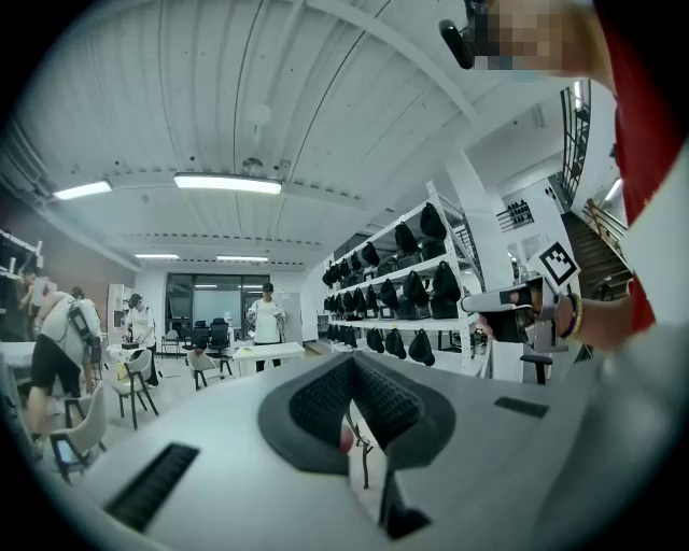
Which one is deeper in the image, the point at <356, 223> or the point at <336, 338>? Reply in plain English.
From the camera's viewpoint, the farther of the point at <336, 338> and the point at <356, 223> is the point at <356, 223>.

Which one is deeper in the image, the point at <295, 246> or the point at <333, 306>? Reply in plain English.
From the camera's viewpoint, the farther of the point at <333, 306> and the point at <295, 246> is the point at <295, 246>.

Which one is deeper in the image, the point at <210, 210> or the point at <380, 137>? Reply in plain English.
From the camera's viewpoint, the farther of the point at <380, 137> and the point at <210, 210> is the point at <210, 210>.

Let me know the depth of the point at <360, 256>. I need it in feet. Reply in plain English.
The point at <360, 256> appears at a camera distance of 6.4 ft.

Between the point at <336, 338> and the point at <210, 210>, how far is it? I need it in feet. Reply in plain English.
Going straight from the point at <210, 210> to the point at <336, 338> covers 9.6 ft.

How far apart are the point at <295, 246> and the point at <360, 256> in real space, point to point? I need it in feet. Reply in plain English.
Going straight from the point at <295, 246> to the point at <360, 256> covers 8.2 ft.

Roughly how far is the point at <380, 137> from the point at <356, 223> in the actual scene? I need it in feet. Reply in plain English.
Measured in 3D, the distance from the point at <380, 137> to the point at <356, 223> is 5.4 ft.

